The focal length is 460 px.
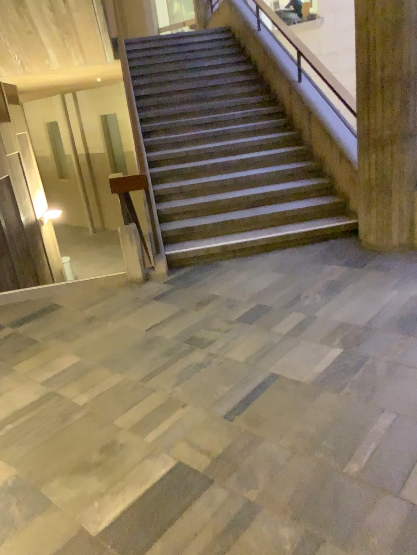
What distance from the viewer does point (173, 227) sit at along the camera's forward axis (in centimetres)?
469

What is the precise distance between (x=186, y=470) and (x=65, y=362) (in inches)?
52.4

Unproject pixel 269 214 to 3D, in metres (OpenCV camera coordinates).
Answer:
(0.64, -0.59, 4.75)

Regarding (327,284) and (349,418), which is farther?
(327,284)

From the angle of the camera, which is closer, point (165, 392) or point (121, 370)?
point (165, 392)

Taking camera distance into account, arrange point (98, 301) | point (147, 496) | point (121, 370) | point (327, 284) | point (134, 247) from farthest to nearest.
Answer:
point (134, 247)
point (98, 301)
point (327, 284)
point (121, 370)
point (147, 496)

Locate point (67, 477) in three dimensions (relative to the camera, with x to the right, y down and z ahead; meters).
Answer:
(-0.60, 0.88, 1.96)

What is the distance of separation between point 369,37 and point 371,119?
2.01 feet

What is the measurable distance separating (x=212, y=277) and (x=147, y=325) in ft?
3.15

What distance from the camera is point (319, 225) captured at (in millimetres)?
4578

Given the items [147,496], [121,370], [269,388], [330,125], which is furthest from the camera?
[330,125]

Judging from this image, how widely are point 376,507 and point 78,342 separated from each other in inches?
85.4

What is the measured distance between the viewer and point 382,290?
3316mm

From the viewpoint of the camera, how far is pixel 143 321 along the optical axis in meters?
3.36

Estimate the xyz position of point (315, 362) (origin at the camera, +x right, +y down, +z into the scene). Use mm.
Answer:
(601, 508, 2561)

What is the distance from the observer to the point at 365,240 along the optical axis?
13.7 ft

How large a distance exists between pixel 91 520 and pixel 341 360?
59.0 inches

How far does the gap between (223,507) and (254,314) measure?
1.64m

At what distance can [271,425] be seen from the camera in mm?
2111

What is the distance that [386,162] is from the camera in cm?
377

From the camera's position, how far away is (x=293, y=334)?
9.49ft

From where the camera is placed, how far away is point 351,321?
9.66 feet

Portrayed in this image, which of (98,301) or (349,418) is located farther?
(98,301)
